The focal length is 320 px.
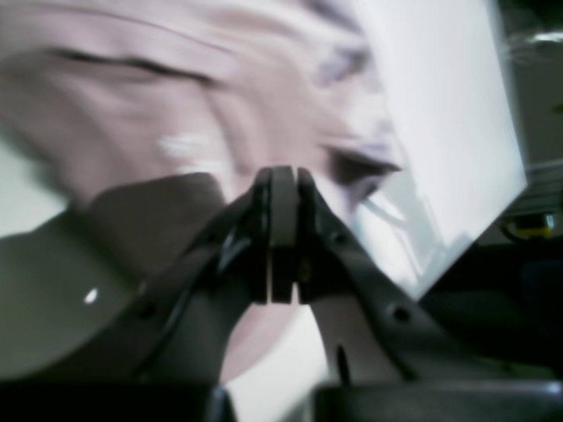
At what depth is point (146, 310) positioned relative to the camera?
62 millimetres

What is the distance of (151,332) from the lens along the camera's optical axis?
5.6 centimetres

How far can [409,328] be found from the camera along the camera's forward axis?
0.193 feet

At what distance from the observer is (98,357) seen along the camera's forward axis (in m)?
0.052

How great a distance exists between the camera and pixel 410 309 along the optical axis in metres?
0.064

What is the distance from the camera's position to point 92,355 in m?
0.053

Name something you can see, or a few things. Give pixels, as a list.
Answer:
- white label [182, 143]

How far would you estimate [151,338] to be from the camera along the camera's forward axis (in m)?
0.055

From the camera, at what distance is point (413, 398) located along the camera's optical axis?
39 mm

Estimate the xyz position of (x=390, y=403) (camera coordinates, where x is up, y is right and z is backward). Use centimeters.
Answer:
(-2.4, 1.3, -3.8)

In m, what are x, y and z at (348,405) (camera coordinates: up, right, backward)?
(-0.024, 0.008, -0.039)
